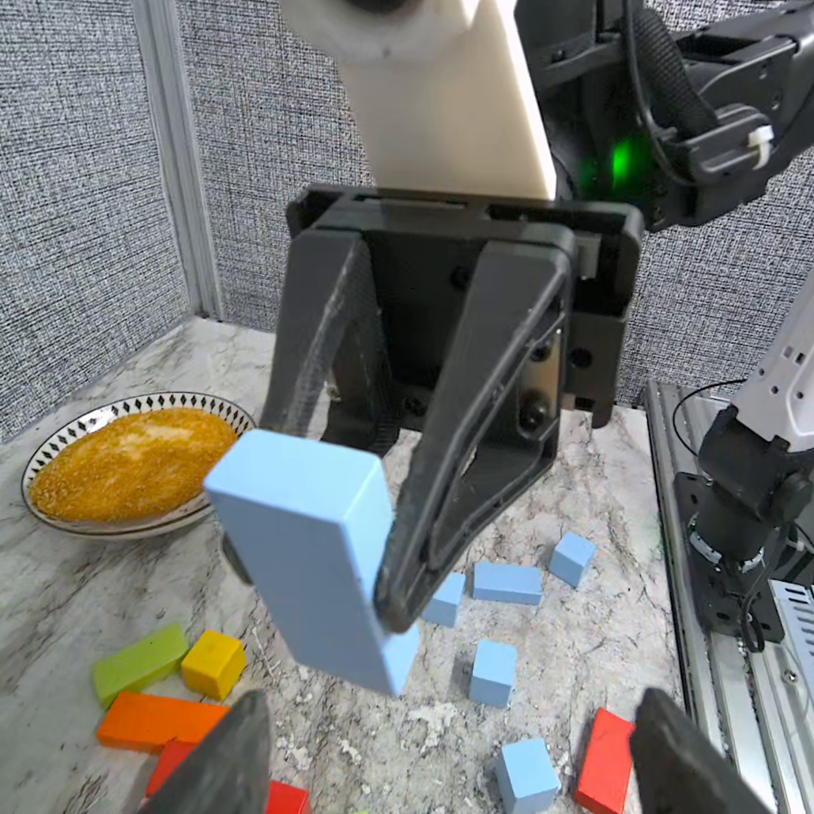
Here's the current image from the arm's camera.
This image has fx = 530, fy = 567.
If pixel rows were numbered from the bottom of the photo upward, which of the red block at pixel (287, 813) or the blue brick at pixel (503, 583) would sit on a higher-numbered row?
Options: the blue brick | the red block
the blue brick
Rebuilding this photo as paper cutout layers, should the blue block at pixel (297, 494) be placed behind the red block at pixel (287, 813)?
Options: no | yes
no
To move the blue block at pixel (297, 494) onto the spot of the blue brick at pixel (503, 583) by the shortest path, which way does it go in the image, left or right?
Options: left | right
right
To make the red block at pixel (287, 813) bump the blue brick at pixel (503, 583) by a sideways shove, should the shove go rightward or leftward, as the camera sees it?
Options: leftward | rightward
rightward
